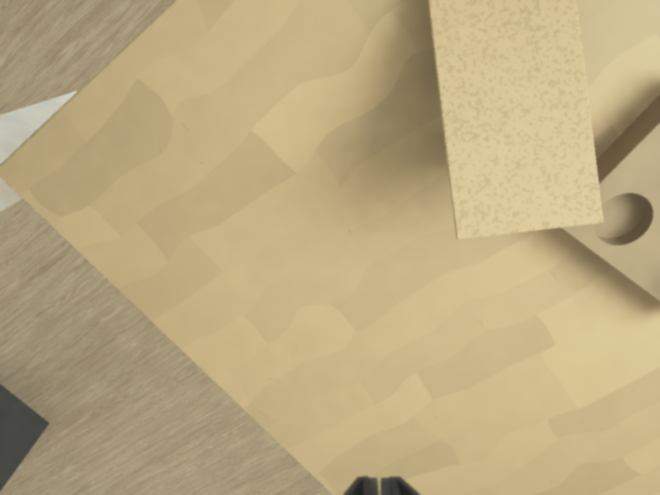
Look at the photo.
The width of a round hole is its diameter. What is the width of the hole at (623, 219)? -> 4.6 centimetres
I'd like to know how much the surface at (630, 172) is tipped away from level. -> 0 degrees
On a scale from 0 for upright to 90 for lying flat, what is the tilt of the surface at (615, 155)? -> 0 degrees
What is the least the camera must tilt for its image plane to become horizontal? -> 25 degrees
